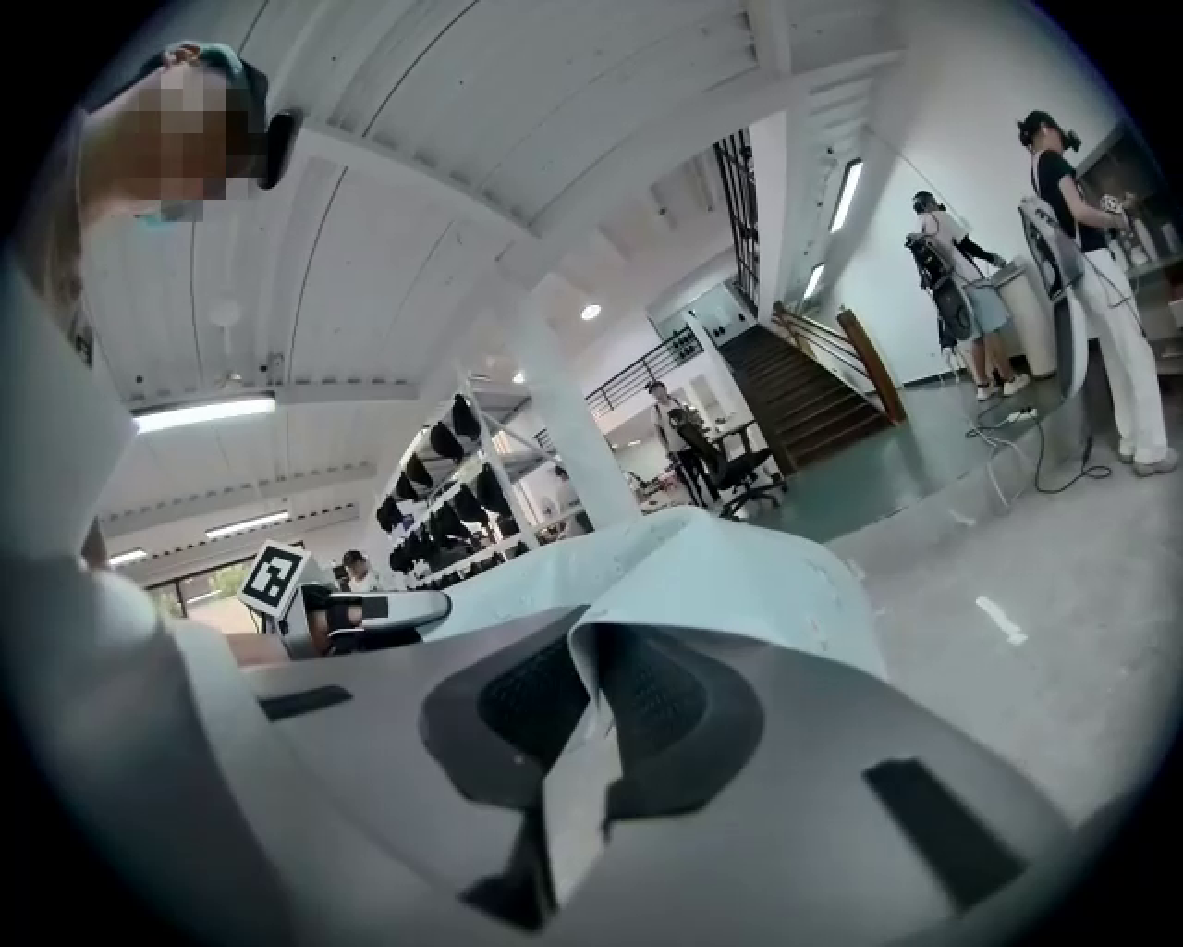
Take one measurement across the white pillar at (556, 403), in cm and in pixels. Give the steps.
True size ~ 29.5 cm
Endpoints: (539, 412), (581, 392)
Apparent size = sqrt((581 - 539)**2 + (412 - 392)**2) = 47 px
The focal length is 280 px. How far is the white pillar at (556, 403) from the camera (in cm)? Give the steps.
Depth = focal length * true size / apparent size = 280 * 29.5 / 47 = 175.7 cm
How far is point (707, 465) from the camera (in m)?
2.40
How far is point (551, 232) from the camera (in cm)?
153.6
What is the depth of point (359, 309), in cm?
149.7
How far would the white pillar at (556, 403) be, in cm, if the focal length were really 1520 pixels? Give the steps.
Depth = focal length * true size / apparent size = 1520 * 29.5 / 47 = 954.0 cm
